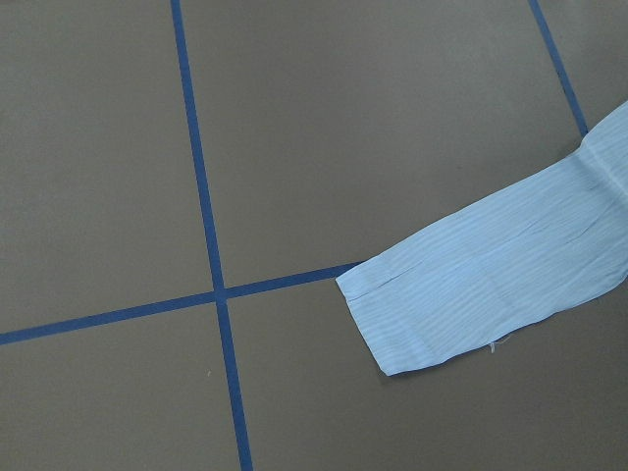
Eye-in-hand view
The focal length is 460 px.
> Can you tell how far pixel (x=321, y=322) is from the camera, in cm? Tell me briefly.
42.4 cm, roughly.
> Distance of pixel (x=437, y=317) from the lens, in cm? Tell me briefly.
About 42.6 cm.
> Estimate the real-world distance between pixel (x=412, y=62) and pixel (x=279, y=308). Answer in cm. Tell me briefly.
Straight line: 30.1 cm.
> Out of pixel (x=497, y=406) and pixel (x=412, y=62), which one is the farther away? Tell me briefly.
Pixel (x=412, y=62).
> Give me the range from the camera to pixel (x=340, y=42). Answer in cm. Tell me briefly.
Around 50.0 cm.
